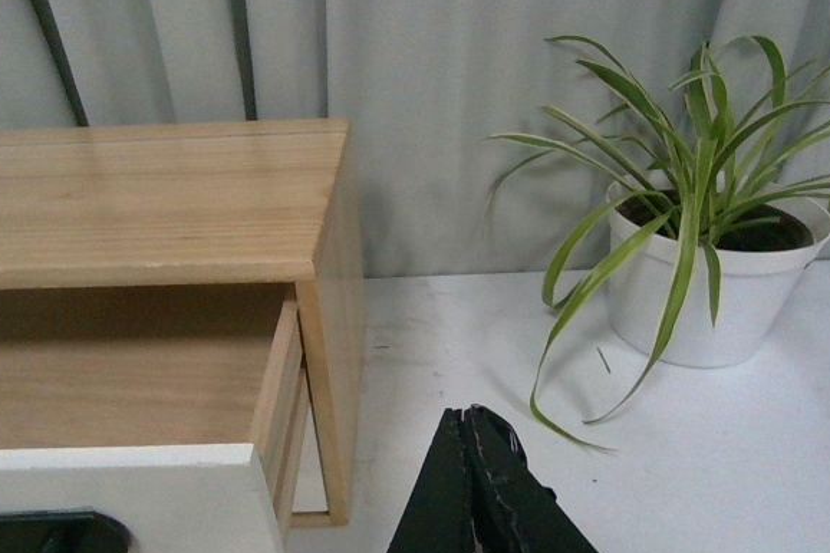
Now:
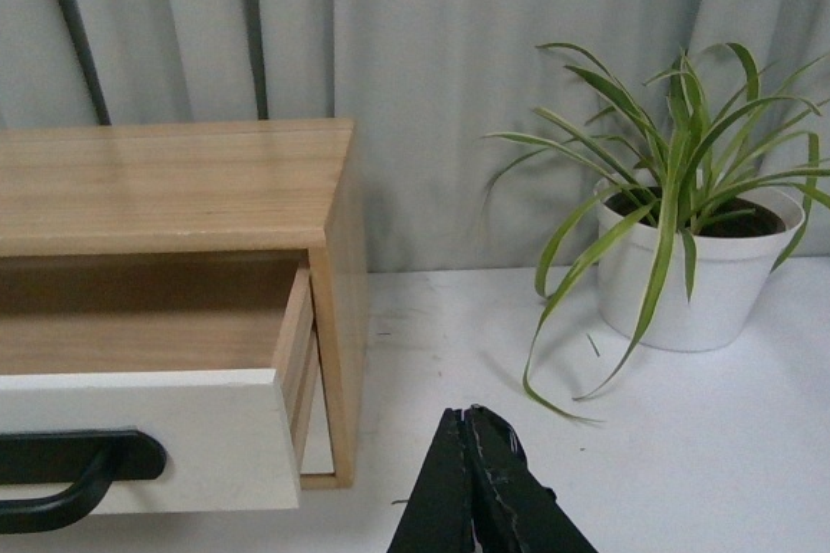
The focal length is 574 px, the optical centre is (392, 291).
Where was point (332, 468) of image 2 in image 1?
[326, 507]
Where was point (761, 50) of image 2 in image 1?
[789, 44]
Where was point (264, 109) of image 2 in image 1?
[253, 109]
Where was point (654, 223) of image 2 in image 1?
[672, 235]
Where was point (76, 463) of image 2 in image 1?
[27, 547]
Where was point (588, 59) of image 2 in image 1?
[600, 53]
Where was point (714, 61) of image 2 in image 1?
[738, 54]
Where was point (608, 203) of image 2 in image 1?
[621, 209]
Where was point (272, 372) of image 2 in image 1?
[249, 448]
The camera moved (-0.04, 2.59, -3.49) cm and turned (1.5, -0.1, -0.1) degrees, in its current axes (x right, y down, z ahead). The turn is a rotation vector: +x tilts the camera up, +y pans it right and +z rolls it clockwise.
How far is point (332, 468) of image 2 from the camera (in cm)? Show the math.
Match in image 1: (326, 507)
Lens distortion: small
Corrected for the turn = (326, 507) rotated by (-1.5, 0.1, 0.1) degrees = (326, 524)
Shift in y = 524 - 468 = 56 px
Pixels from centre = 524 - 291 = 233 px
Depth = (focal length * move down - pixels from centre * move ahead) / shift = (574 * 2.59 - 233 * (-3.49)) / 56 = (1486.66 - (-813.17)) / 56 = 2299.83 / 56 = 41.1 cm
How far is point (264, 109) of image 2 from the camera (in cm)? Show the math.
Match in image 1: (253, 109)
Lens distortion: small
Corrected for the turn = (253, 109) rotated by (-1.5, 0.1, 0.1) degrees = (255, 125)
Shift in y = 125 - 109 = 16 px
Pixels from centre = 125 - 291 = -166 px
Depth = (focal length * move down - pixels from centre * move ahead) / shift = (574 * 2.59 - (-166) * (-3.49)) / 16 = (1486.66 - 579.34) / 16 = 907.32 / 16 = 56.7 cm
